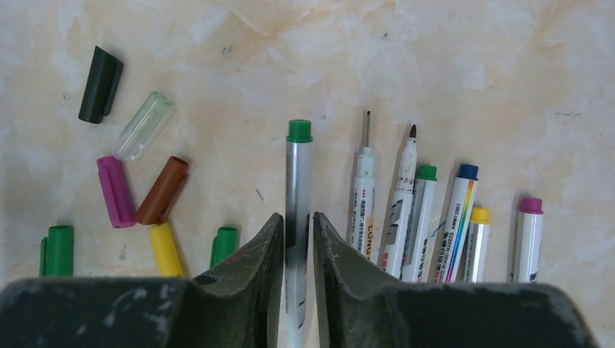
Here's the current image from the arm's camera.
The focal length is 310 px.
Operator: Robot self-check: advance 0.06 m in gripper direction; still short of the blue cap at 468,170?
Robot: no
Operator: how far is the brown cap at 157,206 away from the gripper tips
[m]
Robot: approx. 0.083 m
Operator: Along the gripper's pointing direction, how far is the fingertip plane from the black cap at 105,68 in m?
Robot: approx. 0.075 m
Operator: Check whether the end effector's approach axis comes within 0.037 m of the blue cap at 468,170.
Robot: no
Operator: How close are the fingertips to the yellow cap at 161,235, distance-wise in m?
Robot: approx. 0.083 m
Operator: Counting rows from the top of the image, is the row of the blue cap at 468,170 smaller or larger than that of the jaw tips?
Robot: smaller
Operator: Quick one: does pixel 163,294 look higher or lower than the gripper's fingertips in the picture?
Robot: lower
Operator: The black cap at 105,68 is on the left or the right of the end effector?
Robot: left
